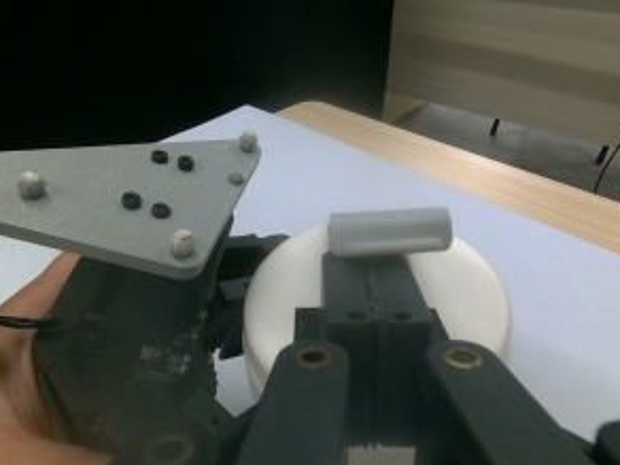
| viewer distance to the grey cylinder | 3.9 inches |
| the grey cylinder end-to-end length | 1.1 inches |
